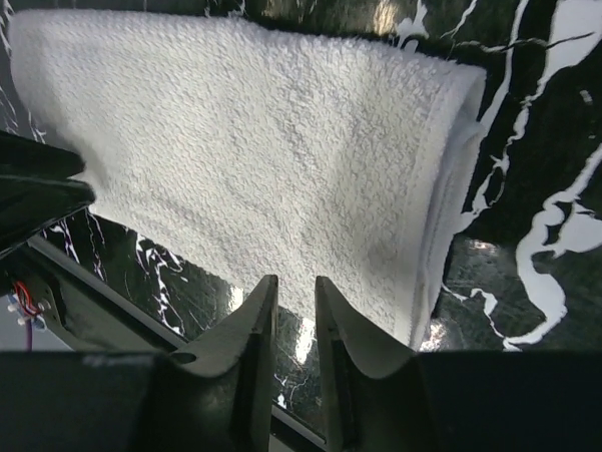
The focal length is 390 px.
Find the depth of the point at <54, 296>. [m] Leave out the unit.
0.398

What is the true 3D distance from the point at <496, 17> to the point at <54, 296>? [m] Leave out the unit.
0.440

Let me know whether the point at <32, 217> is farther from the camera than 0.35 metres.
No.

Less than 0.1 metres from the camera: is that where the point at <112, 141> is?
No.

